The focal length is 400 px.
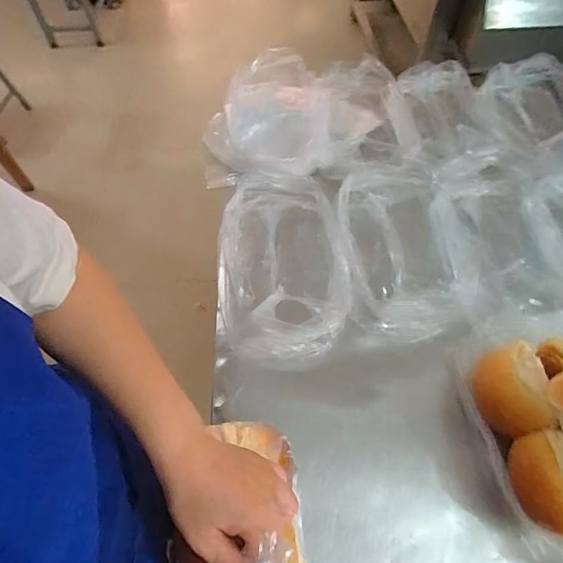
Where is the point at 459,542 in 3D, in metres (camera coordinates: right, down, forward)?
(0.229, 0.335, 0.530)

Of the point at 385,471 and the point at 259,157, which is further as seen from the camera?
the point at 259,157

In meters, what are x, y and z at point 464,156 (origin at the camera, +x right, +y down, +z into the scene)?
(0.354, -0.245, 0.769)

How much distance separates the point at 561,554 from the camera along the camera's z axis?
490 mm

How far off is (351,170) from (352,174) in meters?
0.028

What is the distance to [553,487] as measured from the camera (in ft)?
1.570

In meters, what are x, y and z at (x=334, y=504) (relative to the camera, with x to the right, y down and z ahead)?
(0.070, 0.295, 0.543)

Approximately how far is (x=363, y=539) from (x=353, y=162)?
24.32 inches

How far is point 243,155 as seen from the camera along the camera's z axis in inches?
30.91

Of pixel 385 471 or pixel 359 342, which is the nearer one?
pixel 385 471

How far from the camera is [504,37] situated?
145.7 centimetres

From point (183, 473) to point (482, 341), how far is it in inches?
20.49

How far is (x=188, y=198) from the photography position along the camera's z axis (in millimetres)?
1906

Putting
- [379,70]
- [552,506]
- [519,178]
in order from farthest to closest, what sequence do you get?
[379,70]
[519,178]
[552,506]

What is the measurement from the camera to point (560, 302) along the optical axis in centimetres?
64.8

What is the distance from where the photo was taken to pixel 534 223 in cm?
74.8

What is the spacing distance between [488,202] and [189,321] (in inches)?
45.74

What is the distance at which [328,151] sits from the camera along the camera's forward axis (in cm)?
78.1

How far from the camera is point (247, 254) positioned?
2.415 feet

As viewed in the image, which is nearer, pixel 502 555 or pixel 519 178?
pixel 502 555

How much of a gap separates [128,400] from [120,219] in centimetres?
181.5

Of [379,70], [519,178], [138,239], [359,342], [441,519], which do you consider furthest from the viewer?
[138,239]

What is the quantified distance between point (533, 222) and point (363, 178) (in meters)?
0.327
